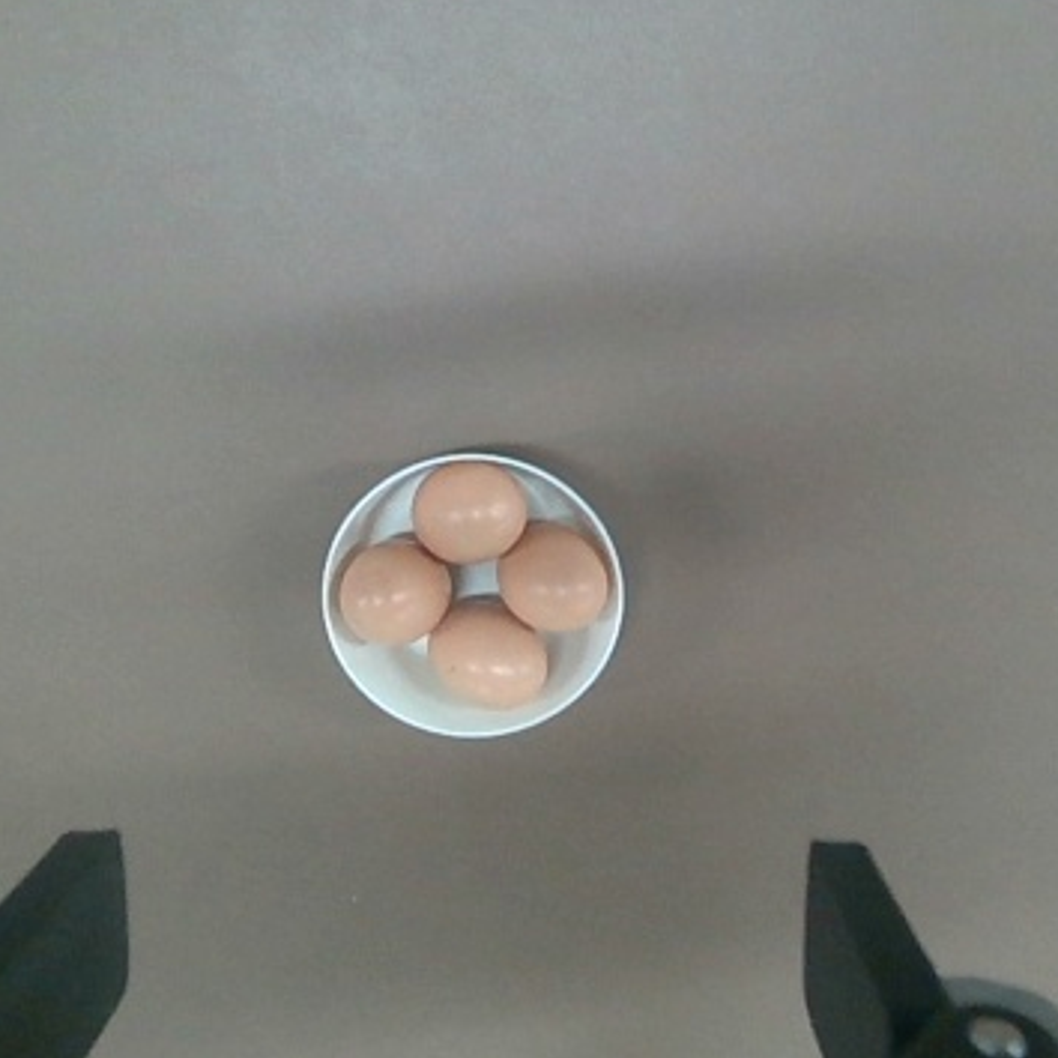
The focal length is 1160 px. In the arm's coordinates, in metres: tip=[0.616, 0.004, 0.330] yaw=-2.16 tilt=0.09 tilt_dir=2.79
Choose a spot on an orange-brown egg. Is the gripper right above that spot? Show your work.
Orange-brown egg: at (398, 590)
Spot straight below the gripper: (503, 428)
Offset right in the image ≈ -0.042 m
Offset up in the image ≈ -0.054 m
Image right, in the arm's axes = (cos(yaw), sin(yaw)) = (cos(-2.16), sin(-2.16)) = (-0.556, -0.831)
Image up, in the arm's axes = (-sin(yaw), cos(yaw)) = (0.831, -0.556)
Move = offset right × image right + offset up × image up = -0.042 × (-0.556, -0.831) + (-0.054) × (0.831, -0.556) = (-0.022, 0.065) m
New position = tip + move = (0.616, 0.004) + (-0.022, 0.065) = (0.594, 0.069) m
Length of the move = √((-0.022)² + 0.065²) = 0.069 m
Lined up (within 0.02 m)? 0.069 ≥ 0.02, so no
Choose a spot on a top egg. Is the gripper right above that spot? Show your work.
Top egg: at (470, 506)
Spot straight below the gripper: (503, 428)
Offset right in the image ≈ -0.013 m
Offset up in the image ≈ -0.023 m
Image right, in the arm's axes = (cos(yaw), sin(yaw)) = (cos(-2.16), sin(-2.16)) = (-0.556, -0.831)
Image up, in the arm's axes = (-sin(yaw), cos(yaw)) = (0.831, -0.556)
Move = offset right × image right + offset up × image up = -0.013 × (-0.556, -0.831) + (-0.023) × (0.831, -0.556) = (-0.012, 0.024) m
New position = tip + move = (0.616, 0.004) + (-0.012, 0.024) = (0.604, 0.028) m
Length of the move = √((-0.012)² + 0.024²) = 0.027 m
Lined up (within 0.02 m)? 0.027 ≥ 0.02, so no
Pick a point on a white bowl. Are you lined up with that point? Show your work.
White bowl: at (398, 676)
Spot straight below the gripper: (503, 428)
Offset right in the image ≈ -0.045 m
Offset up in the image ≈ -0.098 m
Image right, in the arm's axes = (cos(yaw), sin(yaw)) = (cos(-2.16), sin(-2.16)) = (-0.556, -0.831)
Image up, in the arm's axes = (-sin(yaw), cos(yaw)) = (0.831, -0.556)
Move = offset right × image right + offset up × image up = -0.045 × (-0.556, -0.831) + (-0.098) × (0.831, -0.556) = (-0.056, 0.092) m
New position = tip + move = (0.616, 0.004) + (-0.056, 0.092) = (0.560, 0.096) m
Length of the move = √((-0.056)² + 0.092²) = 0.108 m
Lined up (within 0.02 m)? 0.108 ≥ 0.02, so no
